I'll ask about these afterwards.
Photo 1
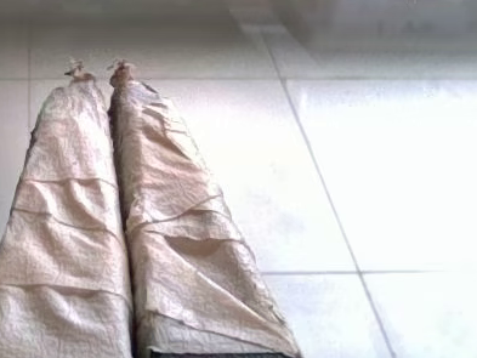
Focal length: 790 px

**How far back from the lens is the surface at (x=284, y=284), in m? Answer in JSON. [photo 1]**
{"result_m": 1.51}

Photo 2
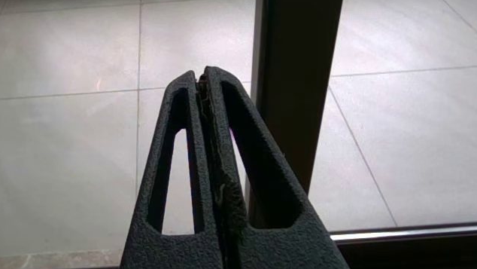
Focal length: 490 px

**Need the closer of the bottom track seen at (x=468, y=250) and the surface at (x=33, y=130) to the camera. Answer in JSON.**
{"result": "bottom track seen at (x=468, y=250)"}

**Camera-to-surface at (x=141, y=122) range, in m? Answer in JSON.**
{"result_m": 1.43}

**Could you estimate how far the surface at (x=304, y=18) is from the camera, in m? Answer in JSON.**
{"result_m": 0.62}

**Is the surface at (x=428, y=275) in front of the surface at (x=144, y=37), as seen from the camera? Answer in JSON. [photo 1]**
{"result": true}

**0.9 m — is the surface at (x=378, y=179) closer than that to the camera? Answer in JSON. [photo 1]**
{"result": false}

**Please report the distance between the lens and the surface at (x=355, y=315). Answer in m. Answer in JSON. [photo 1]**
{"result_m": 1.50}

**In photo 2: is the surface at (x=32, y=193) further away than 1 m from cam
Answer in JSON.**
{"result": true}

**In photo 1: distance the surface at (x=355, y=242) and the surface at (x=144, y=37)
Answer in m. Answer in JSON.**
{"result_m": 0.74}

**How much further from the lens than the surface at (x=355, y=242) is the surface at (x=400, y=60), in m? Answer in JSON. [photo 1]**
{"result_m": 0.43}

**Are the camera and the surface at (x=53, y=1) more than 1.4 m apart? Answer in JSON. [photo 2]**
{"result": true}

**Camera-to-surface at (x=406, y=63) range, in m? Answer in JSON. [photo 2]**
{"result_m": 1.71}

